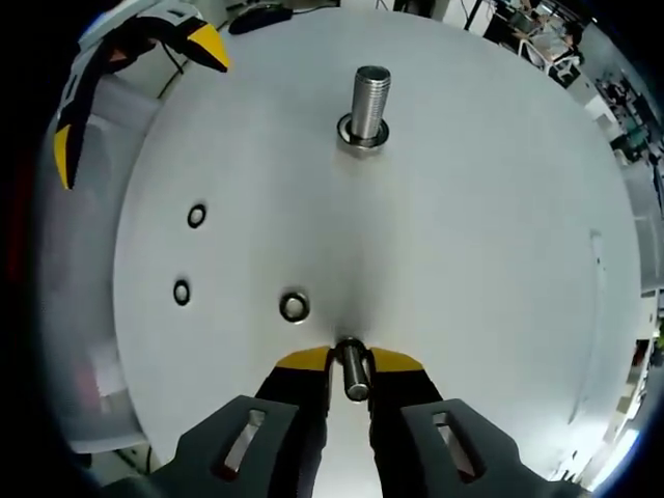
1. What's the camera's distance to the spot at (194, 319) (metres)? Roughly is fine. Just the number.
0.13
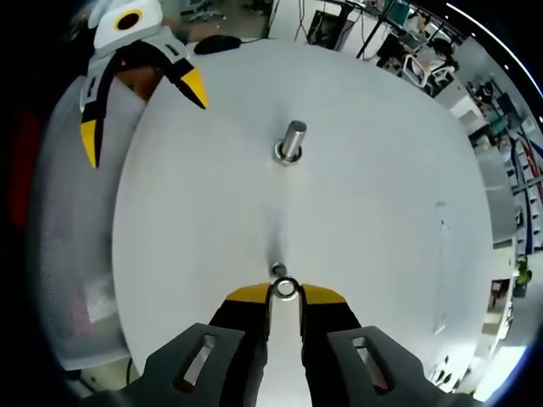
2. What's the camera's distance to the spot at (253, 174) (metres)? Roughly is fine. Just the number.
0.22
